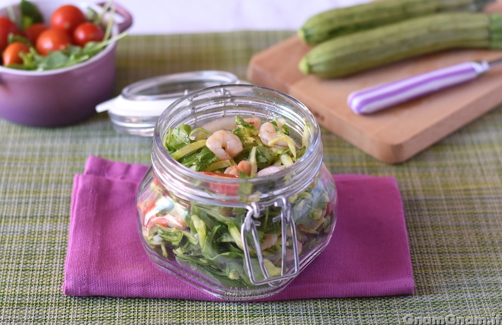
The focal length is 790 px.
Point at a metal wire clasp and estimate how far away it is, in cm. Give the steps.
Location: (284, 235)
Opposite edges: (267, 201), (272, 284)
Span in the image = sqrt((272 - 267)^2 + (284 - 201)^2) = 83 px
Real span ≈ 4.4 cm
Distance from the camera = focal length * real span / span in the image = 790 * 4.4 / 83 = 41.9 cm
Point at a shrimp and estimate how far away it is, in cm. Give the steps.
Location: (224, 144)
Opposite edges: (207, 139), (241, 150)
Span in the image = sqrt((241 - 207)^2 + (150 - 139)^2) = 36 px
Real span ≈ 2.0 cm
Distance from the camera = focal length * real span / span in the image = 790 * 2.0 / 36 = 43.9 cm
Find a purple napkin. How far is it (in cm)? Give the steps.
Location: (329, 274)
Opposite edges: (69, 237), (407, 248)
Span in the image = sqrt((407 - 69)^2 + (248 - 237)^2) = 338 px
Real span ≈ 20.7 cm
Distance from the camera = focal length * real span / span in the image = 790 * 20.7 / 338 = 48.4 cm
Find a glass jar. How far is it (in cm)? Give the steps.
Location: (236, 209)
Opposite edges: (217, 296), (263, 88)
Span in the image = sqrt((263 - 217)^2 + (296 - 88)^2) = 213 px
Real span ≈ 11.7 cm
Distance from the camera = focal length * real span / span in the image = 790 * 11.7 / 213 = 43.4 cm
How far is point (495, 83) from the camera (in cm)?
62.9
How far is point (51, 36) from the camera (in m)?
0.60
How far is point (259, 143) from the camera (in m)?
0.46
